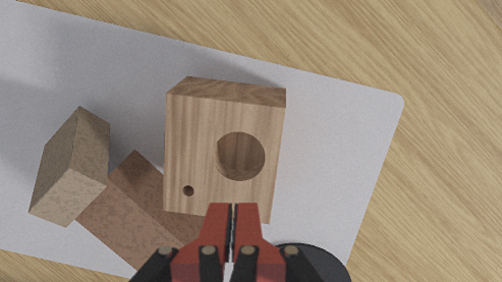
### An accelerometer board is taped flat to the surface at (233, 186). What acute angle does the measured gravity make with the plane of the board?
roughly 89 degrees

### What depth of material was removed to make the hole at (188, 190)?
roughly 1.2 centimetres

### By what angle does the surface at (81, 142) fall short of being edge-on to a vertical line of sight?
roughly 0 degrees

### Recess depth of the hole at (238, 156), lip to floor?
roughly 2.0 centimetres

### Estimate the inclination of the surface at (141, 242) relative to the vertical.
roughly 90 degrees

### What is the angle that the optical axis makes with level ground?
roughly 71 degrees

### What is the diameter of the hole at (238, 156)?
roughly 3.4 centimetres

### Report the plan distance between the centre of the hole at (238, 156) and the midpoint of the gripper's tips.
roughly 1.3 centimetres

